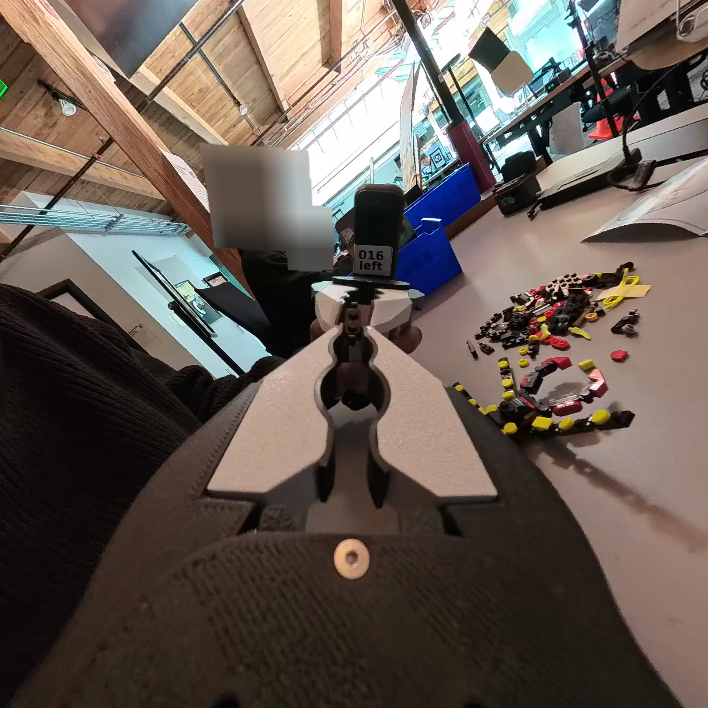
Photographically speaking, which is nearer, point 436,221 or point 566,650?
point 566,650

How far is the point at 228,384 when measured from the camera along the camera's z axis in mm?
409

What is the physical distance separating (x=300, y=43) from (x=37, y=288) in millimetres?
4915

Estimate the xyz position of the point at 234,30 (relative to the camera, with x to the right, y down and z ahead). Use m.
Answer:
(-1.392, -3.767, 3.454)

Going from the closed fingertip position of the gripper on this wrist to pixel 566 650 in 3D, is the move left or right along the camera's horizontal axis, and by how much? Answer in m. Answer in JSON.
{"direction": "right", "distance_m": 0.029}

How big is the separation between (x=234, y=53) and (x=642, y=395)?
549.9 cm

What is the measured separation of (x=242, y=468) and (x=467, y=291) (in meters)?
0.472

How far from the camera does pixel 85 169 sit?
123.95 inches

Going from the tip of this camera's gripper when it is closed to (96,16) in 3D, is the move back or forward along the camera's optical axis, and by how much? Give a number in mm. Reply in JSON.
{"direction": "forward", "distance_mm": 1513}

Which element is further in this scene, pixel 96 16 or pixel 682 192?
pixel 96 16

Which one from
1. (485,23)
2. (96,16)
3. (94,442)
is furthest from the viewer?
(485,23)

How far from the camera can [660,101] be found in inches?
74.35

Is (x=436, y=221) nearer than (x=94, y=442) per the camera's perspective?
No

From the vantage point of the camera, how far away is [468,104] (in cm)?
444.4

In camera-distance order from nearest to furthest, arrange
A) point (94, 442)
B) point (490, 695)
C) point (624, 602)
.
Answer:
point (490, 695) → point (624, 602) → point (94, 442)

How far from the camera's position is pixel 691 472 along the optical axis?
0.139 m

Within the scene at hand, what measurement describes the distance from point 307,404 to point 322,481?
2.2cm

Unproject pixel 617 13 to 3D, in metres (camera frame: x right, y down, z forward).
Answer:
(1.238, -1.600, 1.397)

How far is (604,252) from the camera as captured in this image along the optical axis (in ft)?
1.051

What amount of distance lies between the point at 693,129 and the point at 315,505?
70.0 cm

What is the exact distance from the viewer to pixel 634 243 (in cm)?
29.9

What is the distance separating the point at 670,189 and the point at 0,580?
603 mm

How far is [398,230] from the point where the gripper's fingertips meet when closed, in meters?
0.161

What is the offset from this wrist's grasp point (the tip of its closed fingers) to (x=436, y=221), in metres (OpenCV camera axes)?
(0.156, -0.238, 0.414)

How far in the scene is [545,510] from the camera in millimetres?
61

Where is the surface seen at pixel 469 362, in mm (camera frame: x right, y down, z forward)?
(124, 9, 320)

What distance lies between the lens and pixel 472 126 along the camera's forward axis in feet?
14.877
